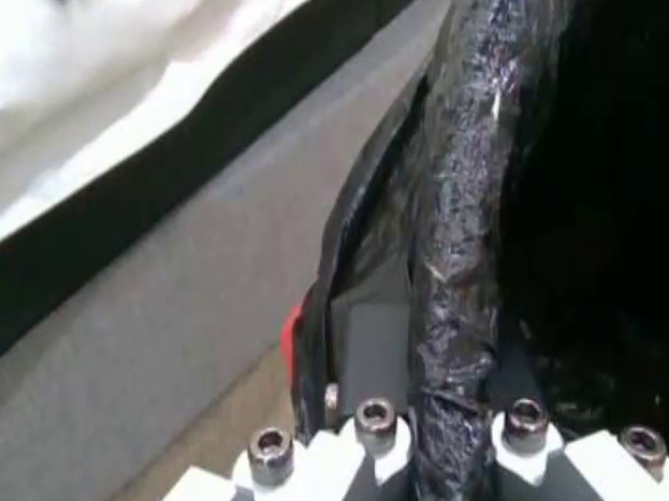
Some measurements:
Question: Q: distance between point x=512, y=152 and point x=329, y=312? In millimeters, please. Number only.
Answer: 55

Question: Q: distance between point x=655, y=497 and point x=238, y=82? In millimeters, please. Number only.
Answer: 386

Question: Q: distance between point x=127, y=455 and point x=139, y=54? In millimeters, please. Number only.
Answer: 285

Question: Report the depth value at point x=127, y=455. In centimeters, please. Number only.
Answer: 45.6

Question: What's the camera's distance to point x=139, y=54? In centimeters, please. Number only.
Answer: 27.4

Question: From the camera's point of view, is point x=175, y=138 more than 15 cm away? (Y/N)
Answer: Y

